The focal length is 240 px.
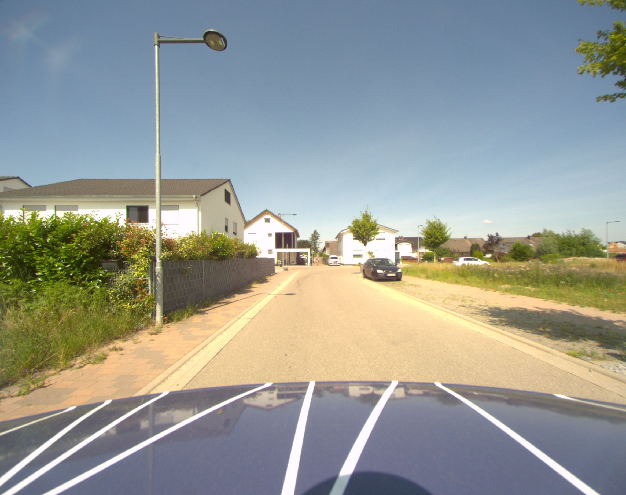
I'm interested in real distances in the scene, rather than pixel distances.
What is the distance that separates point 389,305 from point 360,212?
47.6 ft

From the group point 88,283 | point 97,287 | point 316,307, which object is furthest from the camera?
point 316,307

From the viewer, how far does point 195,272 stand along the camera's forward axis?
757 centimetres

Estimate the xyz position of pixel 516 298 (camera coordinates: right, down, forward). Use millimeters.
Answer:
(7280, 1833, 8647)

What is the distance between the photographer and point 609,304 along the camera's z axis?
22.8 feet

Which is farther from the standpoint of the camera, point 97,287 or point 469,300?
point 469,300

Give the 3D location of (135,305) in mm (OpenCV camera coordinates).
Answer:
(-3842, 1262, 5222)

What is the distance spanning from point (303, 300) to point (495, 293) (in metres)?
7.77

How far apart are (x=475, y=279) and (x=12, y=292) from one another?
17.9m

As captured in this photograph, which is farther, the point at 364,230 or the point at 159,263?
the point at 364,230

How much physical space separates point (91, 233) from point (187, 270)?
2.21m

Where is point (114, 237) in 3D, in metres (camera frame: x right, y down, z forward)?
(-4.52, -0.22, 5.57)

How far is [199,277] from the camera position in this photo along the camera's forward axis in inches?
305

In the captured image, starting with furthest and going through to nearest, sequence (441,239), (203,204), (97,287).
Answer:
(441,239)
(203,204)
(97,287)

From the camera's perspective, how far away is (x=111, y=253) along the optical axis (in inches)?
216

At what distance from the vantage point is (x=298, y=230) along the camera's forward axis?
4447 centimetres

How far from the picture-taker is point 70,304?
4499mm

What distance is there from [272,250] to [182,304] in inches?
1419

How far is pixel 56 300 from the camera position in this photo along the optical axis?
475cm

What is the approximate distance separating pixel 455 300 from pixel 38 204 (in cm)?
2636

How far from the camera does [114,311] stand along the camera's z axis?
4951 mm

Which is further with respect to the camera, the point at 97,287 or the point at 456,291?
the point at 456,291

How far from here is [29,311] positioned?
4271 mm
